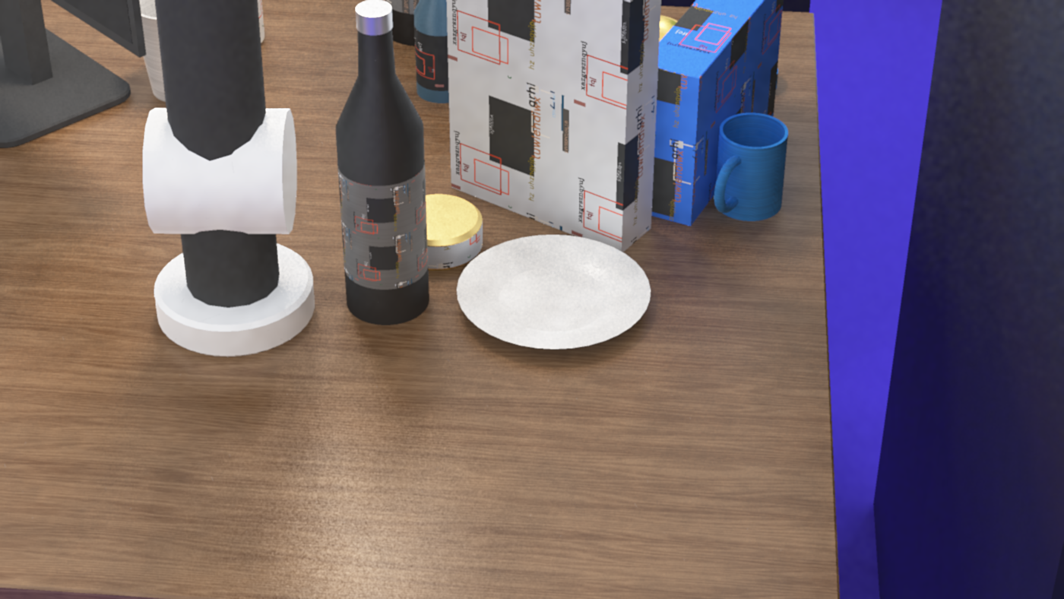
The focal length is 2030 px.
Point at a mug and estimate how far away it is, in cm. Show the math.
Position in the image: (751, 166)
Edges: (745, 220), (755, 113)
Size in pixels = √((755 − 745)² + (220 − 113)²) = 107 px
Real size ≈ 10.6 cm
Depth = focal length × real size / size in pixels = 2030 × 10.6 / 107 = 201.1 cm
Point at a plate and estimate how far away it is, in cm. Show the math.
Position in the image: (553, 291)
Edges: (457, 291), (650, 291)
Size in pixels = 650 − 457 = 193 px
Real size ≈ 17.6 cm
Depth = focal length × real size / size in pixels = 2030 × 17.6 / 193 = 185.1 cm
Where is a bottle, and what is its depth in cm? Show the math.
Position in the image: (381, 183)
Edges: (337, 165), (424, 160)
Size in pixels = √((424 − 337)² + (165 − 160)²) = 87 px
Real size ≈ 7.5 cm
Depth = focal length × real size / size in pixels = 2030 × 7.5 / 87 = 175.0 cm
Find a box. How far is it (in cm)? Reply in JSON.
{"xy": [707, 91], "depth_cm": 189.8}
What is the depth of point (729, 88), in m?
1.959
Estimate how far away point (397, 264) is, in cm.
179.8
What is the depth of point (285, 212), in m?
1.733
